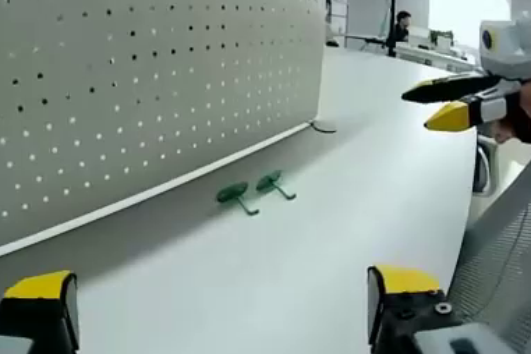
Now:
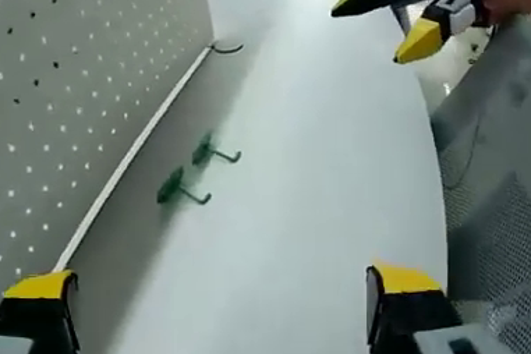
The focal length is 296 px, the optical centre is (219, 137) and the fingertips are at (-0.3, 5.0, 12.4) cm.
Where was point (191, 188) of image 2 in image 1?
[246, 201]
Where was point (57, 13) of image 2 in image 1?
[206, 37]
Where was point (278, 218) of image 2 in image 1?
[302, 245]
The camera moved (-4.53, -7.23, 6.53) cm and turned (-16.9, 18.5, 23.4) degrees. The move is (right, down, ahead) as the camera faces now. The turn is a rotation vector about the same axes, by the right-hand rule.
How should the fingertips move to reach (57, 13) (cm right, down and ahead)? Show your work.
Match in image 1: (206, 37)
Lens distortion: too large to triangulate
Depth ~ 21.1 cm
Right of the camera ~ -14.0 cm
Down from the camera ~ -10.8 cm
Offset = (right, down, depth) - fingertips = (-14.0, -10.8, 21.1) - (-0.3, 5.0, 12.4) = (-13.7, -15.8, 8.7) cm
Between the fingers? no
